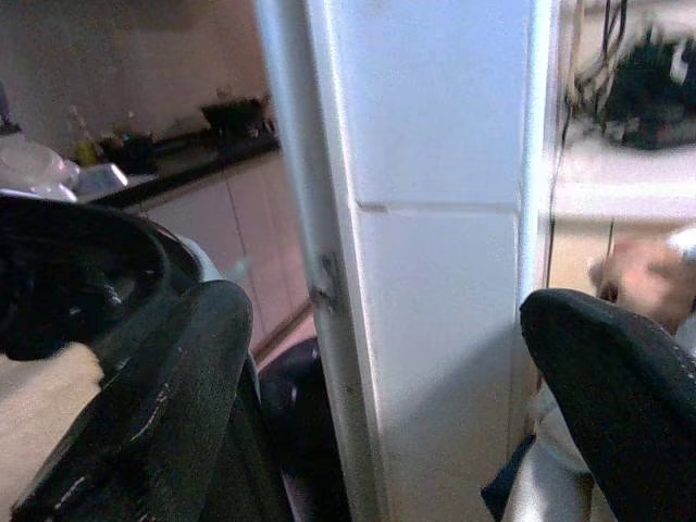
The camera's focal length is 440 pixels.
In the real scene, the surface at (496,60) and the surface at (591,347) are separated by 10.8 inches, point to point.
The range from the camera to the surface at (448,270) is 14.9 inches.
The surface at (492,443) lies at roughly 17.4 inches from the camera.
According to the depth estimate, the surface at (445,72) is 12.3 inches from the camera.
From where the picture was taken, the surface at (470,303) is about 15.1 inches away.
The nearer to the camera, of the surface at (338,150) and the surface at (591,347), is the surface at (591,347).
